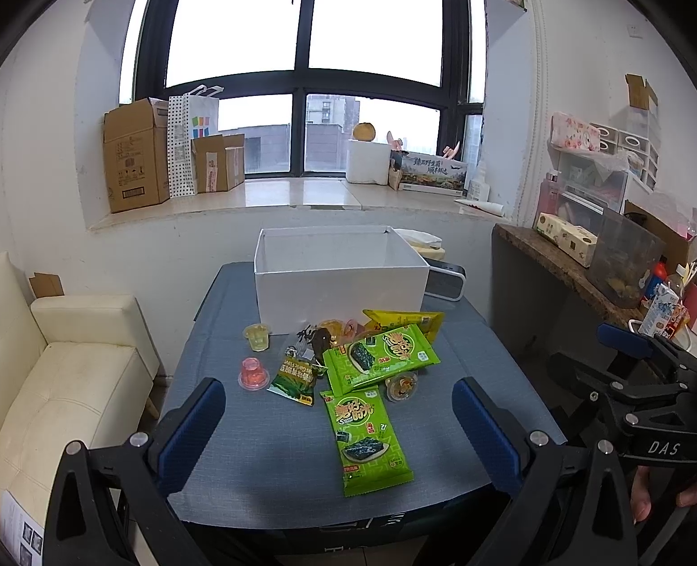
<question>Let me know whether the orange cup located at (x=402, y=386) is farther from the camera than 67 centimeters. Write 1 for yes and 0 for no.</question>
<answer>0</answer>
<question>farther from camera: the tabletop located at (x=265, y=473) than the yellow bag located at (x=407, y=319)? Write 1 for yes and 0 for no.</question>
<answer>0</answer>
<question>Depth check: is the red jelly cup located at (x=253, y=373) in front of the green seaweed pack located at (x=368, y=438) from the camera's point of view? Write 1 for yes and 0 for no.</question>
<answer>0</answer>
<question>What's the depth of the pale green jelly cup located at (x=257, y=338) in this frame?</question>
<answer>It's about 41.3 centimeters away.</answer>
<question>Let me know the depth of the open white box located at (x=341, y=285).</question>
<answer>The camera is 43.3 centimeters from the open white box located at (x=341, y=285).</answer>
